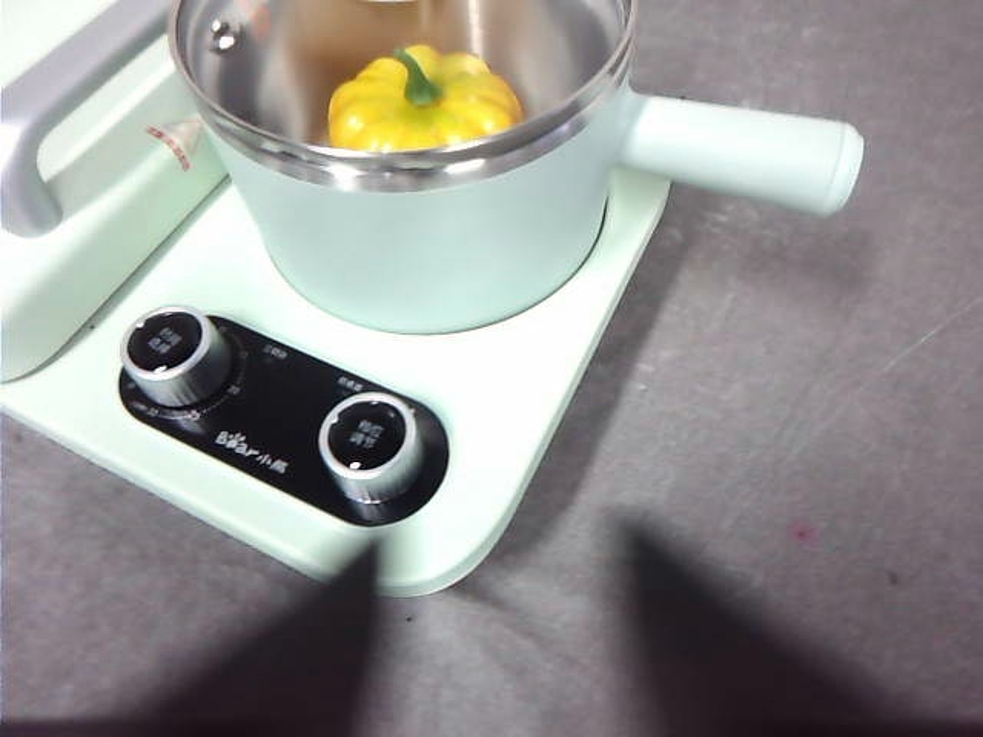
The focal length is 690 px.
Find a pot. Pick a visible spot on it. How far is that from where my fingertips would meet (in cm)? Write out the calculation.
Where the fingertips would meet: pixel (509, 532), depth ≈ 12.3 cm
Pot: pixel (449, 238), depth ≈ 22.9 cm
Forward = object depth - fingertip depth = 22.9 - 12.3 = 10.6 cm
Right of the fingertips ≈ -1.9 cm
Down from the fingertips ≈ -7.2 cm
Straight-line distance = sqrt(forward^2 + right^2 + down^2) = sqrt(10.6^2 + (-1.9)^2 + (-7.2)^2) = 13.0 cm
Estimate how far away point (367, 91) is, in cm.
27.5
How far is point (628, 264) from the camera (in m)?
0.298
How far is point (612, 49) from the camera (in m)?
0.244
